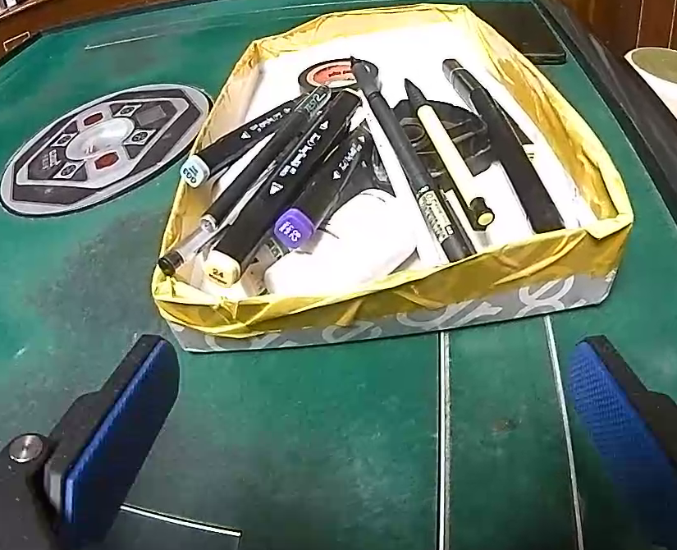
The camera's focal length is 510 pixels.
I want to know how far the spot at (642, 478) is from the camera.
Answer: The camera is 7.3 cm from the spot at (642, 478).
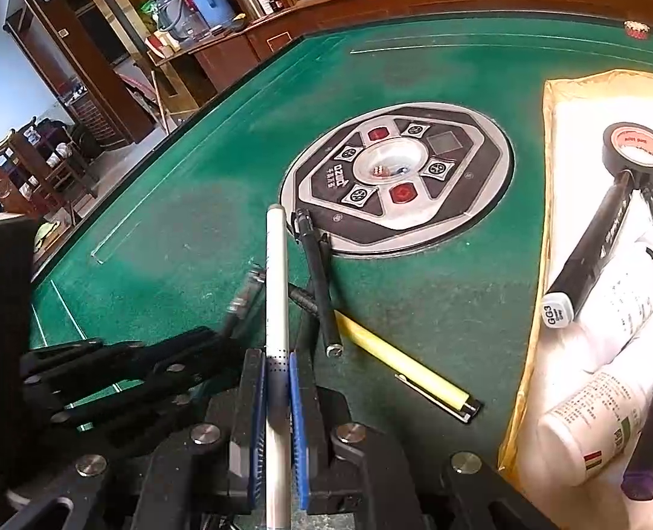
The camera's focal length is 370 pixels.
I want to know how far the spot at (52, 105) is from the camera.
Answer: The camera is 336.3 cm from the spot at (52, 105).
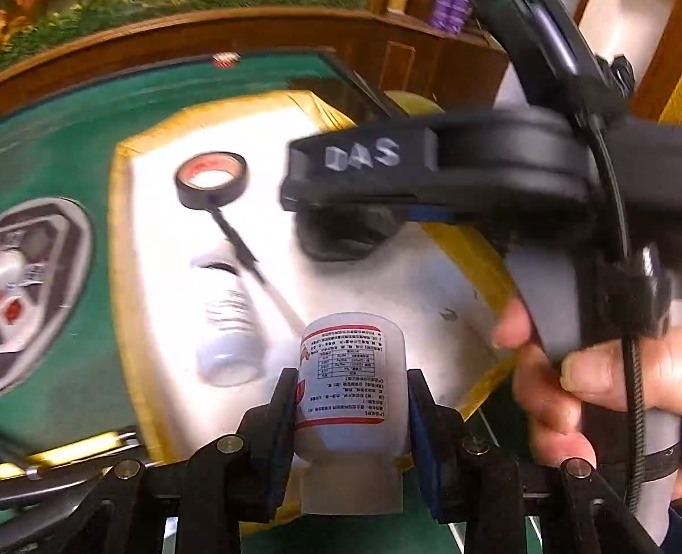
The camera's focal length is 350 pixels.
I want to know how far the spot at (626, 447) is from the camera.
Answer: The camera is 7.0 cm from the spot at (626, 447).
